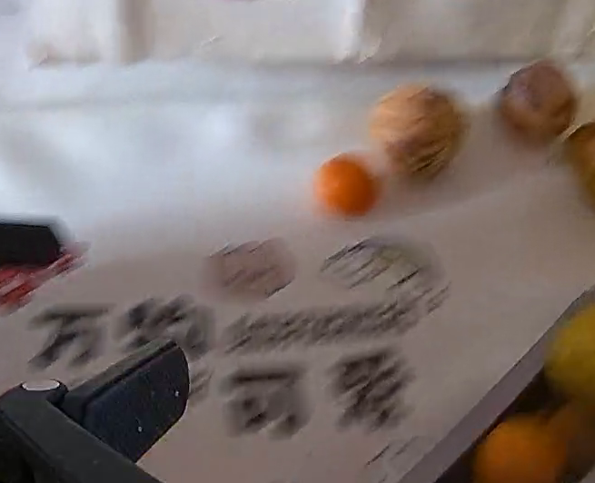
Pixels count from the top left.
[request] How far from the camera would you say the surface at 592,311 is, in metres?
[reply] 0.278 metres
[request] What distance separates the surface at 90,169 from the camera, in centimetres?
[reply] 37.9 centimetres
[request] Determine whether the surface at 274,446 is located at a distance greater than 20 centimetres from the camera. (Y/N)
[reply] Y
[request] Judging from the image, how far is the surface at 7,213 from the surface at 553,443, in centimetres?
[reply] 30.1 centimetres
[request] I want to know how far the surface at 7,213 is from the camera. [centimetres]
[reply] 35.8 centimetres
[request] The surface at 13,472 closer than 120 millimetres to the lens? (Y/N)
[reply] Y
